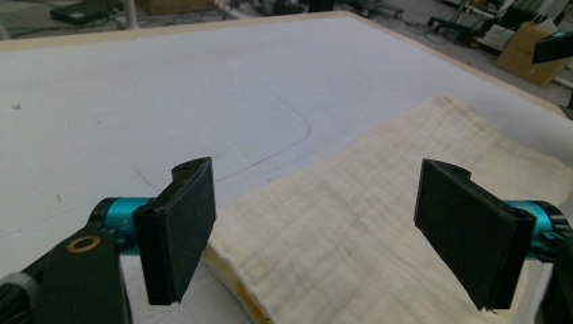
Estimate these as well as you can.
(1) How far away does pixel (557, 228) sit from the point where this was shot?
Solution: Around 2.7 in.
(2) I'd like to know the distance between pixel (557, 228) and pixel (412, 68).
Solution: Around 15.5 in.
(3) Give the depth of pixel (366, 56) relative to the camera.
Solution: Around 16.4 in.
(4) How far does pixel (412, 68) lie from the point of view of this shot?
Solution: Around 16.3 in.
(5) What's the camera depth reading for pixel (304, 281)?
Solution: Around 6.1 in.
(6) From where the camera sits, does pixel (466, 245) lie nearer than pixel (264, 197)?
Solution: Yes.
(7) Distance of pixel (304, 281) relative to pixel (466, 245)?
Solution: Around 3.8 in.
(8) distance from camera to pixel (389, 272)?
Solution: Around 6.6 in.
